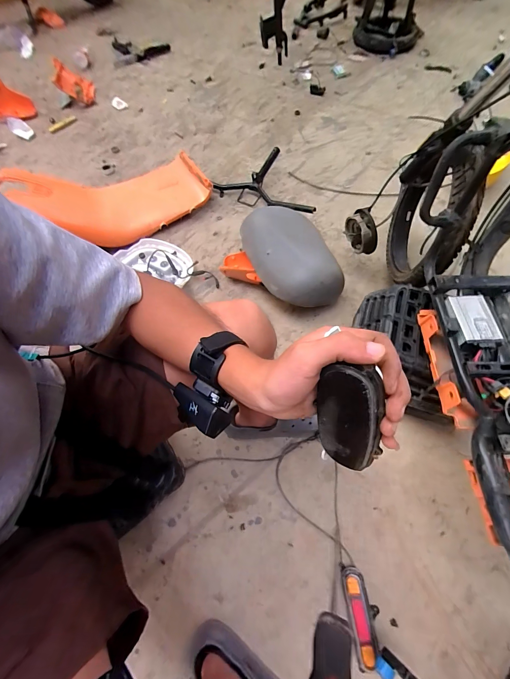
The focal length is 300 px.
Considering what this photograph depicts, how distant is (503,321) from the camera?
58.4 centimetres

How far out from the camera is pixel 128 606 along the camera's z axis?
1.257ft

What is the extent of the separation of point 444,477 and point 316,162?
1.23 metres

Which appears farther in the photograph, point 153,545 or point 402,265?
point 402,265

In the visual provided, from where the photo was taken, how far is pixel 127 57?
57.75 inches

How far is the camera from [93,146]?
1.21m

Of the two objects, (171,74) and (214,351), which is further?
(171,74)

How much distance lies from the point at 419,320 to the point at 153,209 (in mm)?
926

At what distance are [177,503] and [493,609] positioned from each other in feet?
2.31

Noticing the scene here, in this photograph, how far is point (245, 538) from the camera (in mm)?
667

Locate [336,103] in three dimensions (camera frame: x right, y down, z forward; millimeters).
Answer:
(392, -1140, 1429)

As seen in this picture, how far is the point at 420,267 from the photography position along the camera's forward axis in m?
0.75

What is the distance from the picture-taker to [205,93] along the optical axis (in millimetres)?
1363

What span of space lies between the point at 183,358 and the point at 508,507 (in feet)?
1.71

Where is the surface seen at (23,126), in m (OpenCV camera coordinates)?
(-0.994, -0.915, 1.273)

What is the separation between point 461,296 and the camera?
0.59 meters

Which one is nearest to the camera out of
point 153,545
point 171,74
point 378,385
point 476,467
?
point 378,385

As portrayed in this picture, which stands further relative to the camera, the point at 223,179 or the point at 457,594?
the point at 223,179

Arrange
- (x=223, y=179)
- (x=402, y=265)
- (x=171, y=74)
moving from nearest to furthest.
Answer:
(x=402, y=265) → (x=223, y=179) → (x=171, y=74)

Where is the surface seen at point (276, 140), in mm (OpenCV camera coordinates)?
(96, -876, 1300)

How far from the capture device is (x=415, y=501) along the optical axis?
0.70 meters

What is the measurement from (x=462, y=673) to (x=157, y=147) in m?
1.83

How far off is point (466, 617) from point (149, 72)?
2.30m
